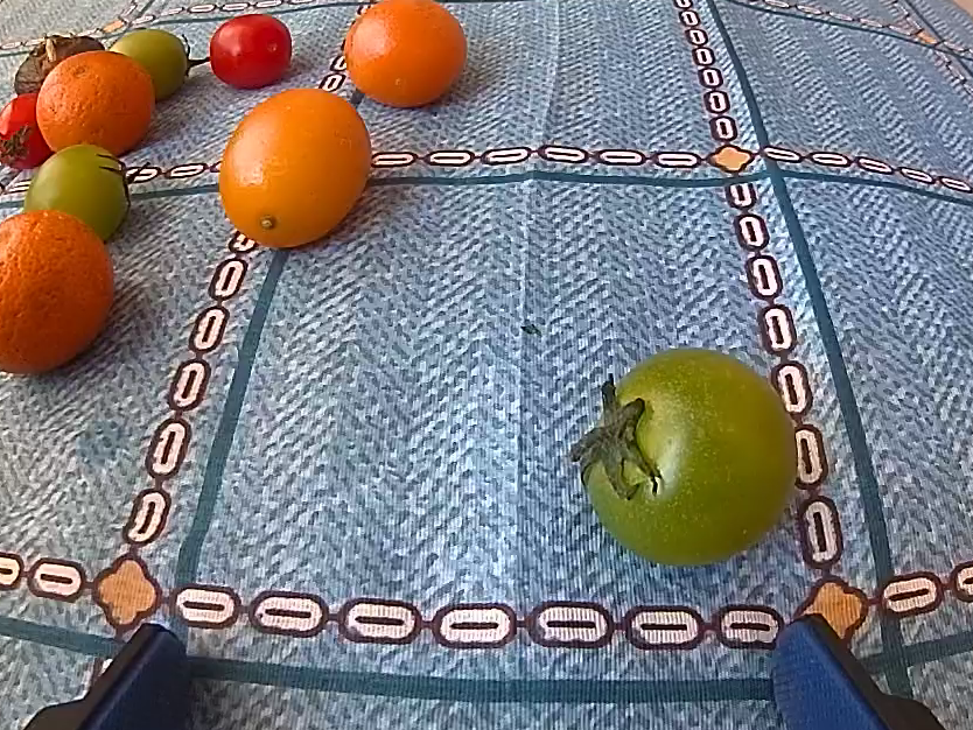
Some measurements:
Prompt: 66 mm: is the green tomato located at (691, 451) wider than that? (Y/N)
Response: N.

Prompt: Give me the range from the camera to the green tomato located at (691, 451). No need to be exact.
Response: About 10 cm.

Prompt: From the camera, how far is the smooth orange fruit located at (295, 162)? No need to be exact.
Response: About 15 cm.

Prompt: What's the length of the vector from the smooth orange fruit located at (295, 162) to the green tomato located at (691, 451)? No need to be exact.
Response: About 11 cm.

